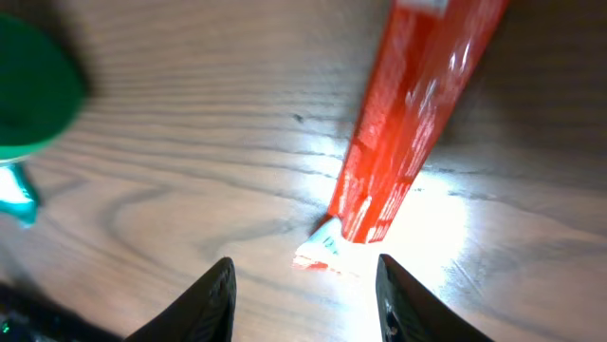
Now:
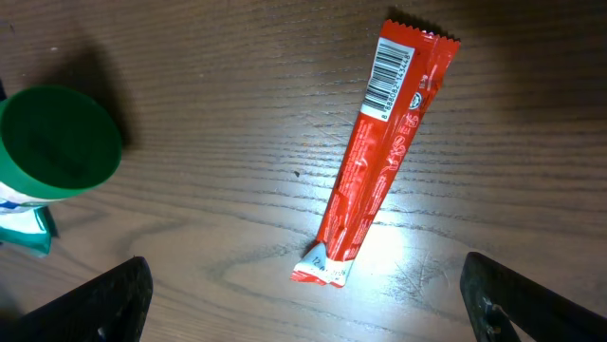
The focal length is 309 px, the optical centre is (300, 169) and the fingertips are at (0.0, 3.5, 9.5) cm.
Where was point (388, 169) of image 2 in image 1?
[439, 99]
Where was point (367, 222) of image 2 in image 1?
[402, 188]
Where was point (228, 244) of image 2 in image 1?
[219, 217]
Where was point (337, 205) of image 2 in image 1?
[356, 162]
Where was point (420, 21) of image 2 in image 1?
out of view
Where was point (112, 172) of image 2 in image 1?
[68, 124]
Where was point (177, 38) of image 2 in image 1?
out of view
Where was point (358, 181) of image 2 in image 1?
[391, 124]
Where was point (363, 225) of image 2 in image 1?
[396, 193]
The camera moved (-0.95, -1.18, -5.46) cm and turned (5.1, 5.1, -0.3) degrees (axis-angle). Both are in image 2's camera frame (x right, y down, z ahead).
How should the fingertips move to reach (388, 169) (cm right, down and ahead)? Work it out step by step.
In image 1: (439, 99)
Lens distortion: small
Without the rotation = (439, 99) rotated by (-5.1, -5.1, 0.3) degrees = (406, 130)
Disparity in y = 130 − 169 = -39 px
Pixels from centre = 130 − 169 = -39 px
Depth = (focal length × move down − pixels from centre × move ahead) ÷ disparity = (309 × (-1.18) − (-39) × (-5.46)) ÷ (-39) = (-364.62 − 212.94) ÷ (-39) = -577.56 ÷ (-39) = 14.8 cm
Right of the camera = (x − centre x) × depth ÷ focal length = (388 − 300) × 14.8 ÷ 309 = 4.2 cm
Down from the camera = (y − centre y) × depth ÷ focal length = (169 − 169) × 14.8 ÷ 309 = 0.0 cm
Offset = (right, down, depth) − fingertips = (4.2, 0.0, 14.8) − (0.0, 3.5, 9.5) = (4.2, -3.5, 5.3) cm
Between the fingers? no
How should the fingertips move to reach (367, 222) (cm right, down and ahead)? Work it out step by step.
In image 1: (402, 188)
Lens distortion: small
Without the rotation = (402, 188) rotated by (-5.1, -5.1, 0.3) degrees = (373, 215)
Disparity in y = 215 − 222 = -7 px, too small to triangulate
Depth by eye ≈ 16.7 cm
Right of the camera = (x − centre x) × depth ÷ focal length = (367 − 300) × 16.7 ÷ 309 = 3.6 cm
Down from the camera = (y − centre y) × depth ÷ focal length = (222 − 169) × 16.7 ÷ 309 = 2.9 cm
Offset = (right, down, depth) − fingertips = (3.6, 2.9, 16.7) − (0.0, 3.5, 9.5) = (3.6, -0.6, 7.2) cm
Between the fingers? no
